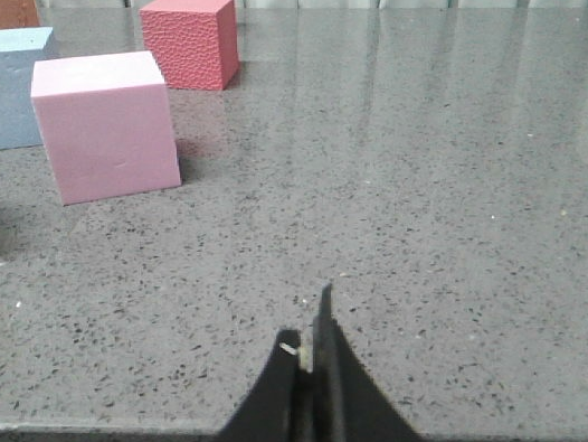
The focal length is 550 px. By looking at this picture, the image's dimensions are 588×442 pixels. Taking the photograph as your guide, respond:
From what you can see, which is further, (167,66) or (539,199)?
(167,66)

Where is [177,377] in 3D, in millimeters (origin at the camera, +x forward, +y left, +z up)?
(193, 41, -54)

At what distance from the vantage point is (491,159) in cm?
33.4

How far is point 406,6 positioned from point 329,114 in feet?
1.254

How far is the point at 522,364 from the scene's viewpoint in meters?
0.195

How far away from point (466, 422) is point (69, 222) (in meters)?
0.207

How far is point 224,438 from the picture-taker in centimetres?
7.5

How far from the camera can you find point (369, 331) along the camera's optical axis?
0.688 feet

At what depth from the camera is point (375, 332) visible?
0.209 metres

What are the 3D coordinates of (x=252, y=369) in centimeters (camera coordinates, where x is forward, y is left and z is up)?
(19.5, 1.5, -5.2)

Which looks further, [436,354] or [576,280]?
[576,280]

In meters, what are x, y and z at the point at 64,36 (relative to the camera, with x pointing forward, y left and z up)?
(0.597, 0.246, 0.198)

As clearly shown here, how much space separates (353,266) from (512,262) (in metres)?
0.071

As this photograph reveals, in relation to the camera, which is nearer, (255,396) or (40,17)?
(255,396)

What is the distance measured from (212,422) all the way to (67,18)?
631 millimetres

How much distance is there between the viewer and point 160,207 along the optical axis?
290 millimetres

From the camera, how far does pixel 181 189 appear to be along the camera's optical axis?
30.6 cm

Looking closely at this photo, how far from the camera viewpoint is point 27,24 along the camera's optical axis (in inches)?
20.65

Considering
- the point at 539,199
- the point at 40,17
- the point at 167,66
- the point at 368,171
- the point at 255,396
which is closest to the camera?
the point at 255,396

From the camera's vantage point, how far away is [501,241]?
0.853 ft

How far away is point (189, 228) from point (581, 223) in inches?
7.63

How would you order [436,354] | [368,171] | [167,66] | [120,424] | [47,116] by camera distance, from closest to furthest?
[120,424], [436,354], [47,116], [368,171], [167,66]

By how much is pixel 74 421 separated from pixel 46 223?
0.426ft
